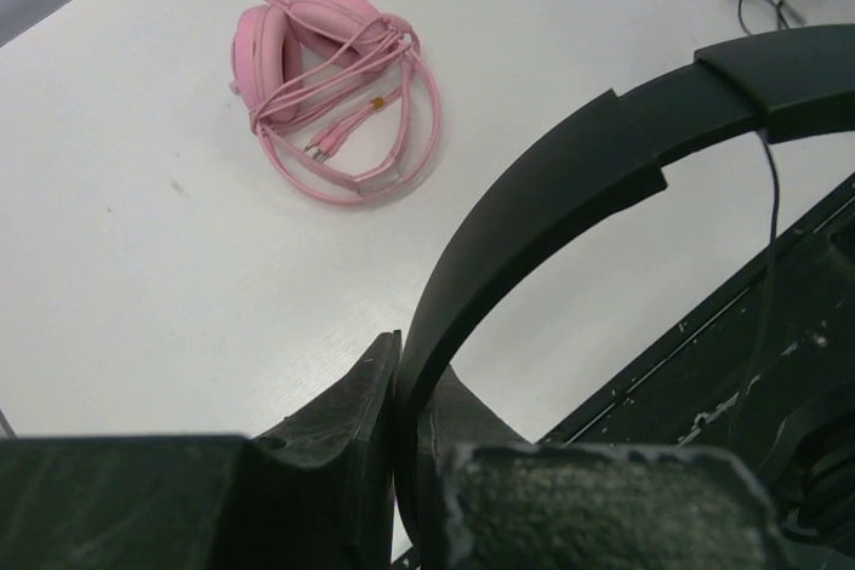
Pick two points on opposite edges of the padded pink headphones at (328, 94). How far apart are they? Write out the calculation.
Physical size ≈ 17.9 cm
Edges: (254, 132), (419, 49)
Apparent size = √((419 − 254)² + (132 − 49)²) = 185 px
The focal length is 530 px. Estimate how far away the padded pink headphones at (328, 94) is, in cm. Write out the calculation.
Distance = focal length × physical size / apparent size = 530 × 17.9 / 185 = 51.3 cm
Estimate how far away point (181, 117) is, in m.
0.560
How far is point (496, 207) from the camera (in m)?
0.082
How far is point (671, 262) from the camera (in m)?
0.522
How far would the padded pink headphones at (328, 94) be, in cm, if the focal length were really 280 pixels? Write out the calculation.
Distance = focal length × physical size / apparent size = 280 × 17.9 / 185 = 27.1 cm
